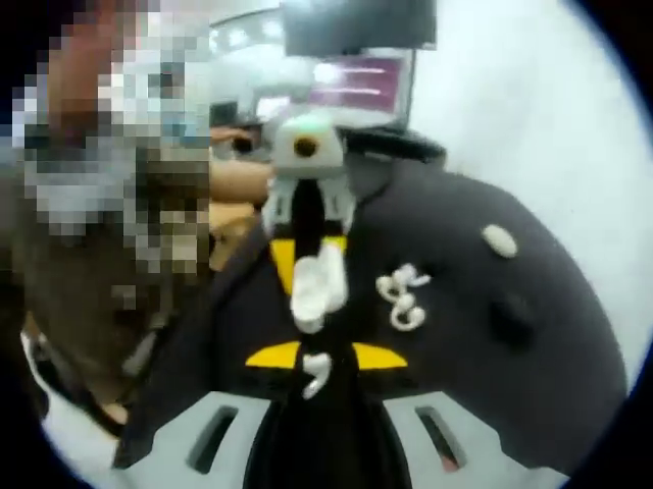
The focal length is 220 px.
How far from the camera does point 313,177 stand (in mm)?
224

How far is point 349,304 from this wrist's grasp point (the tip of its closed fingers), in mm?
49

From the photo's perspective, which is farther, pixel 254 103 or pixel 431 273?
pixel 254 103

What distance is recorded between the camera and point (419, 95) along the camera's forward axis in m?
1.474

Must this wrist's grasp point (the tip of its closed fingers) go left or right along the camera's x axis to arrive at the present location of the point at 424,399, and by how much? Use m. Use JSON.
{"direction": "right", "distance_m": 0.020}

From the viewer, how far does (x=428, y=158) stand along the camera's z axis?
3.698 feet

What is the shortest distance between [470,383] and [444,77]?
64.20 inches

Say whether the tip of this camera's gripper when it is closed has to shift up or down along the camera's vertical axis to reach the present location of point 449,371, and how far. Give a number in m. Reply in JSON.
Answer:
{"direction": "down", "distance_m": 0.038}

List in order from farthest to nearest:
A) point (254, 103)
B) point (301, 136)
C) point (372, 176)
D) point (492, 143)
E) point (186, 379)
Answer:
point (254, 103)
point (492, 143)
point (372, 176)
point (301, 136)
point (186, 379)

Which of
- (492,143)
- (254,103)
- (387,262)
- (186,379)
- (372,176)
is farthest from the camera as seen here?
(254,103)

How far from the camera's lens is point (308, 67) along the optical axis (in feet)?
5.616

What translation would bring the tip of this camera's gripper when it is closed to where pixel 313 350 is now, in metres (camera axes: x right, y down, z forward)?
(-0.021, 0.019, 0.012)

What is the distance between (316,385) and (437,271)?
16.8cm

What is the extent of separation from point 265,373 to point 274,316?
8.9 cm

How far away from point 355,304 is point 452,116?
135.7 cm

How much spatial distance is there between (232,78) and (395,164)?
2.506m

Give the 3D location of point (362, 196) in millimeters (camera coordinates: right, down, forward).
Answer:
(60, -83, 354)

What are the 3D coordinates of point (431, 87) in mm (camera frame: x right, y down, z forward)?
(805, -1232, 1197)

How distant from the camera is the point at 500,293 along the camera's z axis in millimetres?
182

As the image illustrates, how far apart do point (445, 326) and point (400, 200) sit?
0.250m

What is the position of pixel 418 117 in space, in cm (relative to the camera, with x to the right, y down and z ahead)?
(82.4, -115.5, 157.4)

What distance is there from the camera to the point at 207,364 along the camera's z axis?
0.397 feet

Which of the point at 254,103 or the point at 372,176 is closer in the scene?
the point at 372,176

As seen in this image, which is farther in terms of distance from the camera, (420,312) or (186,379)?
(420,312)

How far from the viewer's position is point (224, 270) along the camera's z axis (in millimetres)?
199

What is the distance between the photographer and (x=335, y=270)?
0.140m

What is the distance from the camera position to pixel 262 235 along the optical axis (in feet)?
0.820
